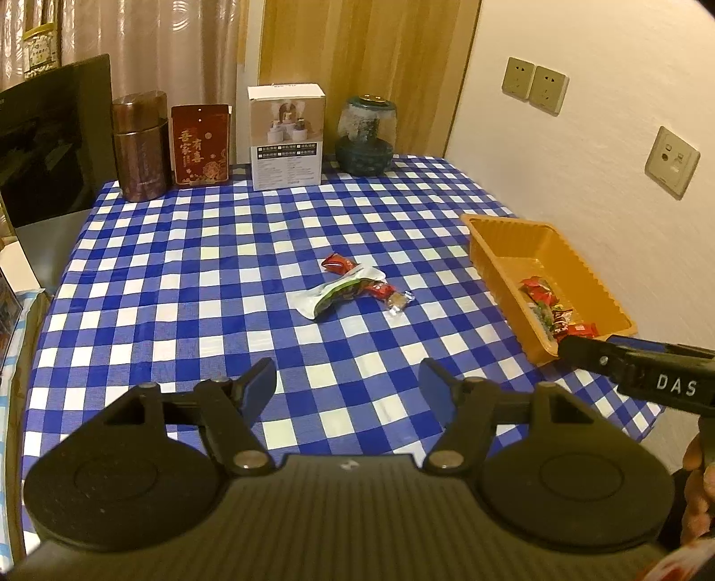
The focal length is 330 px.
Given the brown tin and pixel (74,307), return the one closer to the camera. pixel (74,307)
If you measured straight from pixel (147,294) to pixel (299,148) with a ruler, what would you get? about 36.0 cm
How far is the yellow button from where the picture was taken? I'd need a view that shows the yellow button, and this one doesn't.
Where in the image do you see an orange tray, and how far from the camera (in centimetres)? (594,287), 41.4 cm
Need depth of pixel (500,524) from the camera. about 4.1 cm
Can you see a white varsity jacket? no
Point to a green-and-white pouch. (339,292)
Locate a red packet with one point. (335,263)
